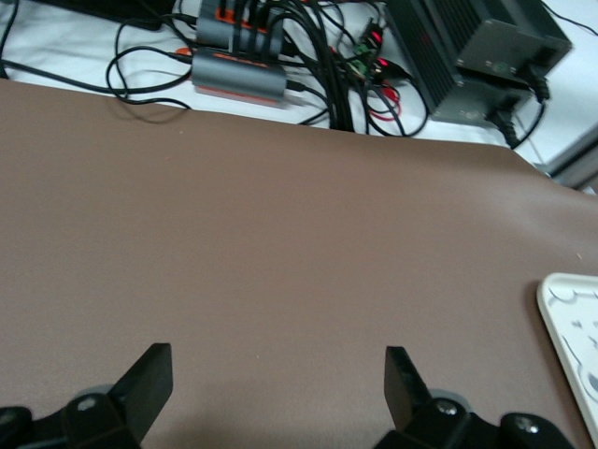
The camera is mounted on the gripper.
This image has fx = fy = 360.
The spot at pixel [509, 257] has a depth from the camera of 35 cm.
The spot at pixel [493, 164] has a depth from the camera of 42 cm.
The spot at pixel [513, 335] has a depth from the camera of 31 cm.
